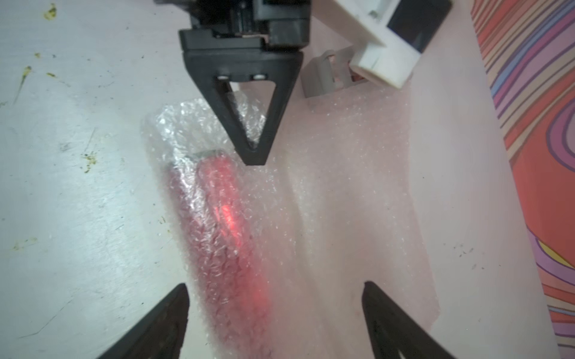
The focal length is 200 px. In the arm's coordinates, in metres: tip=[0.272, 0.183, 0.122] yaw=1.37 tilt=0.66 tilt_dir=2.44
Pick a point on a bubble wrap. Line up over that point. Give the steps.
Bubble wrap: at (294, 228)
Spot straight below the gripper: (240, 244)
Gap right in the picture: about 0.058 m
Gap up in the picture: about 0.013 m
Picture right, in the arm's axes = (cos(yaw), sin(yaw)) = (cos(1.37), sin(1.37)) = (0.199, 0.980)
Picture up, in the arm's axes = (-sin(yaw), cos(yaw)) = (-0.980, 0.199)
Move = gap right * picture right + gap up * picture up = 0.058 * (0.199, 0.980) + 0.013 * (-0.980, 0.199) = (-0.001, 0.059) m
New position = tip + move = (0.272, 0.183) + (-0.001, 0.059) = (0.271, 0.242) m
Distance to move = sqrt((-0.001)^2 + 0.059^2) = 0.059 m
Lined up already (within 0.02 m)? 0.059 >= 0.02, so no
